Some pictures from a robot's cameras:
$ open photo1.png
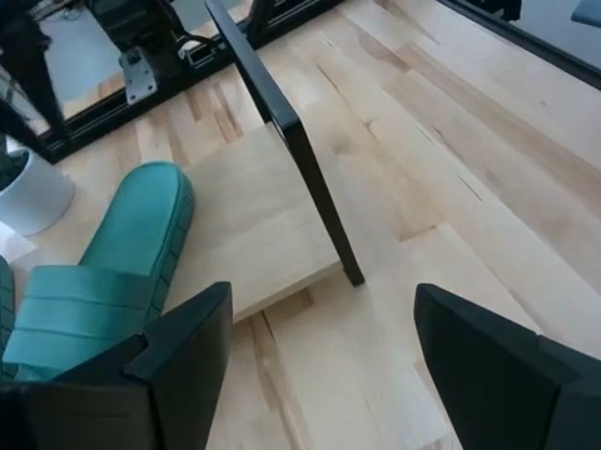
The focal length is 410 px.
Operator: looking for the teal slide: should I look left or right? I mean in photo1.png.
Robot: Left
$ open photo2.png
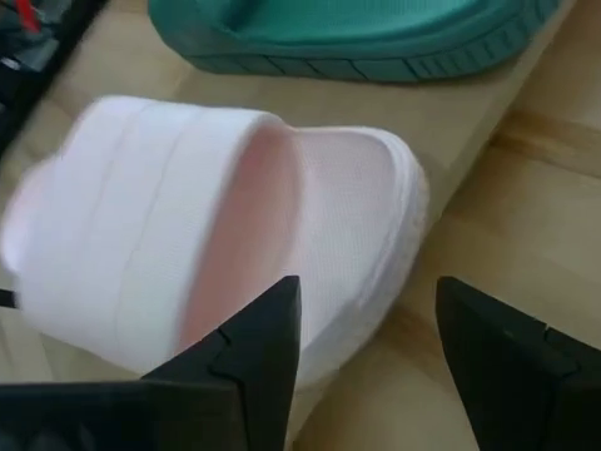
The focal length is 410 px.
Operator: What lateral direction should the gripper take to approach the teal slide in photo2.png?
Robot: Right
